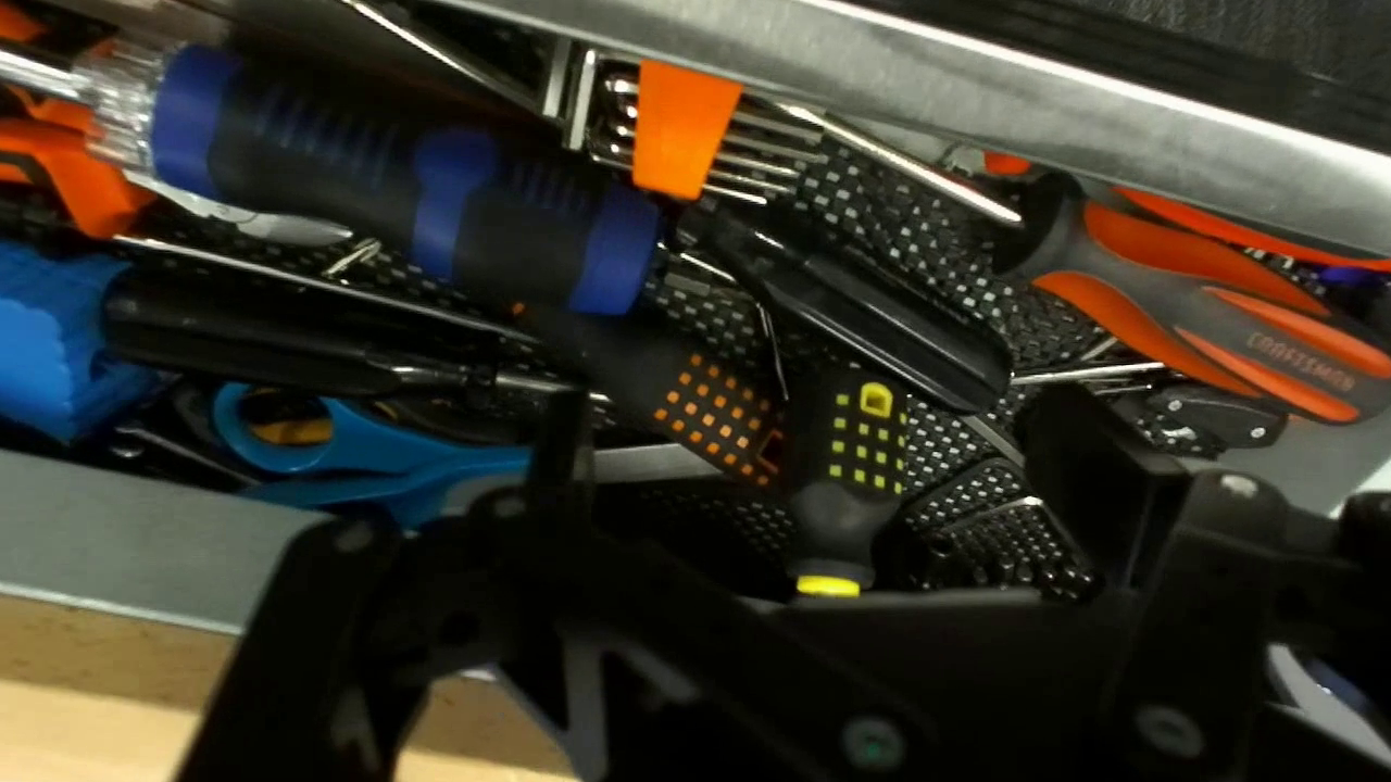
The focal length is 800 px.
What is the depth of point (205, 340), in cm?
24.4
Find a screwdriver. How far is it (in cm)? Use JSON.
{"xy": [848, 414], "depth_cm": 24.2}
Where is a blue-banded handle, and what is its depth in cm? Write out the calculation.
Pixel: (518, 224)
Endpoints: (156, 99), (648, 267)
Apparent size = sqrt((648 - 156)^2 + (267 - 99)^2) = 520 px
Real size: about 12.6 cm
Depth = focal length * real size / apparent size = 800 * 12.6 / 520 = 19.4 cm
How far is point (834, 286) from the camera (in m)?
0.226
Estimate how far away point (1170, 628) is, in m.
0.080
